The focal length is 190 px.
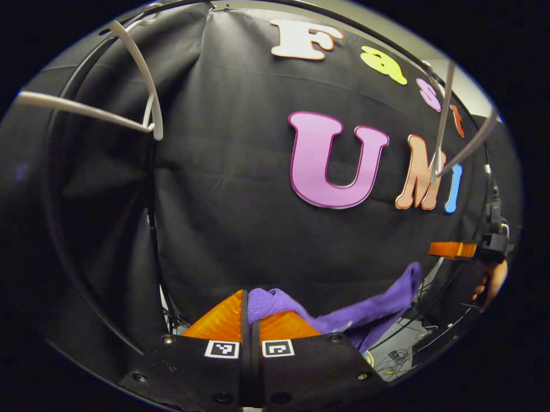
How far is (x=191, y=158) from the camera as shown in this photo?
38.5 centimetres

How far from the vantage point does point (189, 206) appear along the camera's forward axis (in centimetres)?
40.5

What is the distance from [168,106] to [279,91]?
0.280 metres

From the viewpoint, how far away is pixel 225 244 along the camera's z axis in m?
0.437

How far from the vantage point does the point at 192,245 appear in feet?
1.392

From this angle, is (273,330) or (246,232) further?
(246,232)

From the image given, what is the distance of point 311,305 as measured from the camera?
52.9cm

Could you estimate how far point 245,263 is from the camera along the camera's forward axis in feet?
1.498

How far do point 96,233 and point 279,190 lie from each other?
404 mm

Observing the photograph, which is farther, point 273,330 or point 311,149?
point 311,149

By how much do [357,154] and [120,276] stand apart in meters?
0.673

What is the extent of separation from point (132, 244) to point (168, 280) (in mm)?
198

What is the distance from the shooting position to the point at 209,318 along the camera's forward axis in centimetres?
8.8

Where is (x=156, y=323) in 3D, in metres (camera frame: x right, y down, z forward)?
(-0.314, 0.377, 0.329)

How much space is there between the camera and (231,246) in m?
0.441

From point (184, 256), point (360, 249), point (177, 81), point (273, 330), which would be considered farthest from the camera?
point (360, 249)

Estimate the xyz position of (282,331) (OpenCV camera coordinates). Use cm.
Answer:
(0.7, 8.0, 8.1)

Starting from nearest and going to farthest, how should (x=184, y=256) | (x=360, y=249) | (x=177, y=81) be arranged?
1. (x=177, y=81)
2. (x=184, y=256)
3. (x=360, y=249)

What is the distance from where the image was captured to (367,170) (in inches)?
18.26

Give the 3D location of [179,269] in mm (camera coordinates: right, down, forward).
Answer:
(-260, 202, 431)

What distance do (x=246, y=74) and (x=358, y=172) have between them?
0.426 meters

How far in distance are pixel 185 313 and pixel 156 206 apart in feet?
1.397
